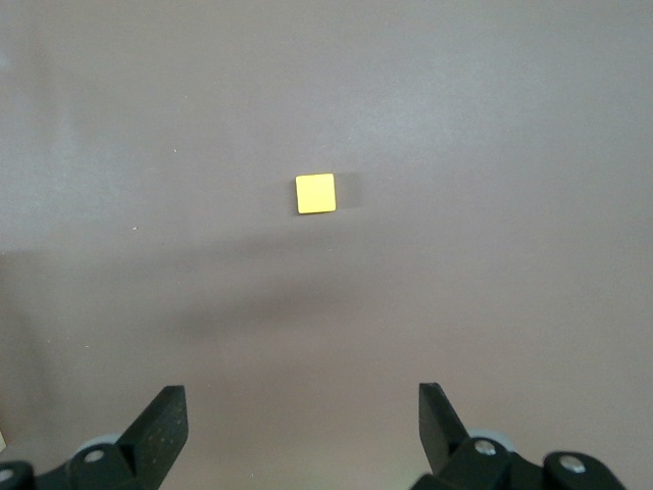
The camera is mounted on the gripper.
Q: Is the yellow block near (316, 189) at a distance of less than 20 centimetres from the tips of the gripper fingers? Return a boolean.
A: false
